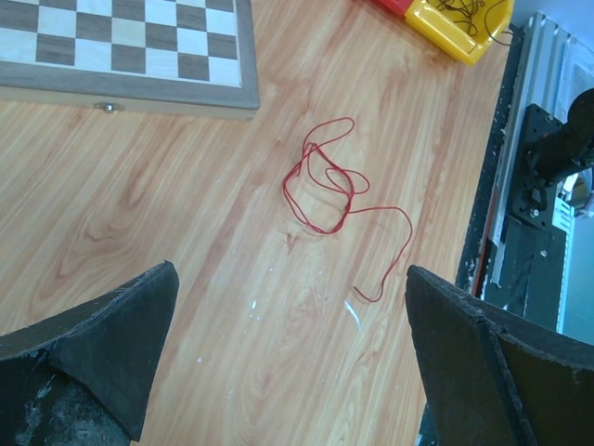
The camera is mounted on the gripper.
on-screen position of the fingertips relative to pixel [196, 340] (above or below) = above
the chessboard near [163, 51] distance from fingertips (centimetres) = 33.9
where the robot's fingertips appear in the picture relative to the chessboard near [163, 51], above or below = below
